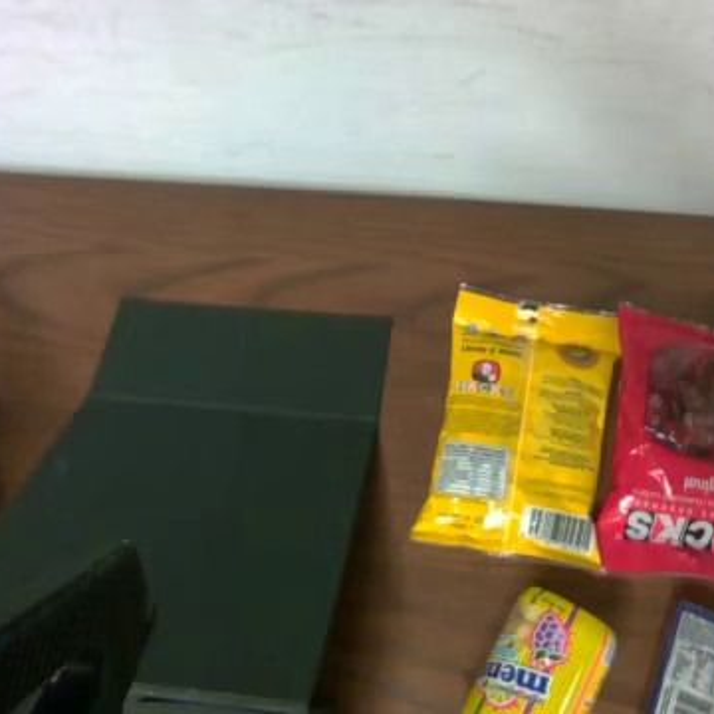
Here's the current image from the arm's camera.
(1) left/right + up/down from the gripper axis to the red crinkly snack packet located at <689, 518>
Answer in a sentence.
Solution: You'd move 13.8 cm right and 17.1 cm down.
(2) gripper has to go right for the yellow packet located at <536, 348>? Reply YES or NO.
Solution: YES
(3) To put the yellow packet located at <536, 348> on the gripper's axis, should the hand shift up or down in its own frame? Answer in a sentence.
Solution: Move down.
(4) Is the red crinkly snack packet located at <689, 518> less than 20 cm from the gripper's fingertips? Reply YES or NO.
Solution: NO
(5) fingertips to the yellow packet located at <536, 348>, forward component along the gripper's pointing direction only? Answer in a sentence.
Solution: It's 31.2 cm.
